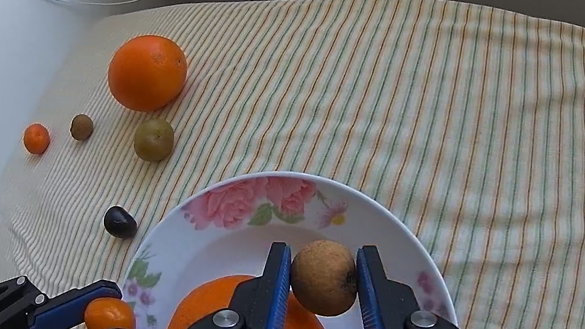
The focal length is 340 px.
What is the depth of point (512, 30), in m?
0.206
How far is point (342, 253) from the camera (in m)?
0.121
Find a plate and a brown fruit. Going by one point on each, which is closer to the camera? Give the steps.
Plate: pixel (419, 262), depth: about 13.7 cm
Brown fruit: pixel (323, 284), depth: about 11.5 cm
Depths: 11.5 < 13.7
Answer: brown fruit
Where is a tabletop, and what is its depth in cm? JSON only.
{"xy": [483, 107], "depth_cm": 19.2}
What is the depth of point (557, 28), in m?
0.190
